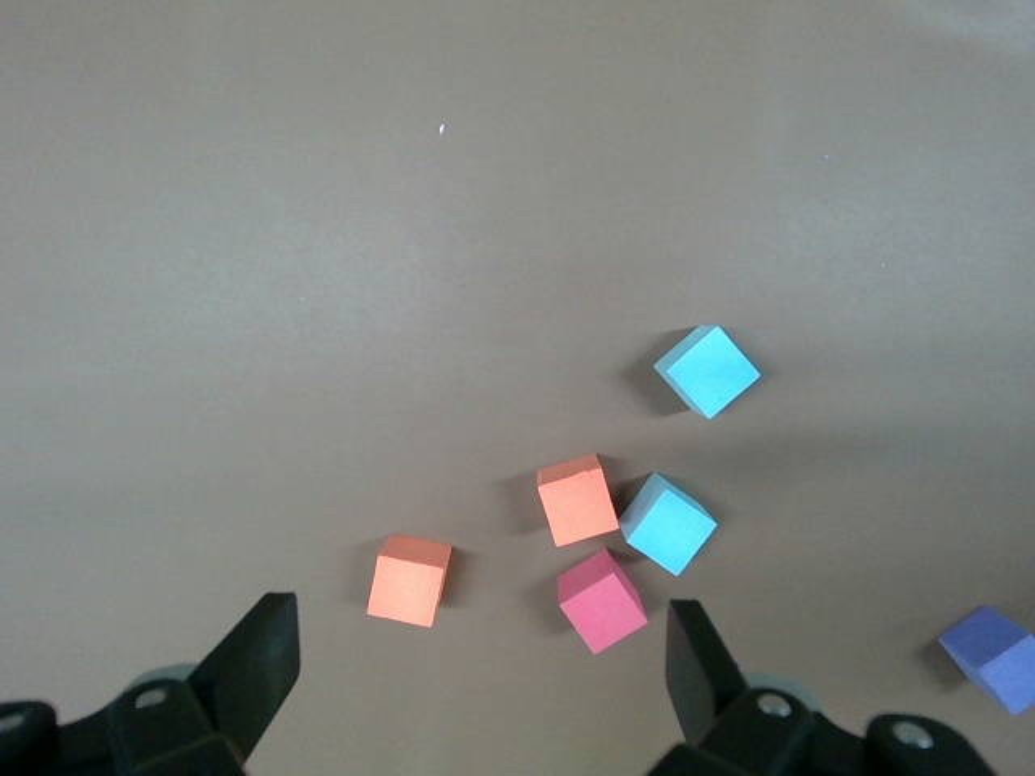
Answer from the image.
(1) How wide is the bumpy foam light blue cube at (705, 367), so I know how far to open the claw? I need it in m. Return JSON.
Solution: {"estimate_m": 0.064}
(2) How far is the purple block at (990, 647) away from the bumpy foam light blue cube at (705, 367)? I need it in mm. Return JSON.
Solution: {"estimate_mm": 396}
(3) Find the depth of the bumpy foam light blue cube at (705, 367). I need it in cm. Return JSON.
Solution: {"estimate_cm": 54.4}
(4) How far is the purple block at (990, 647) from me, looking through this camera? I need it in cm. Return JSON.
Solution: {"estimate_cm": 59.5}
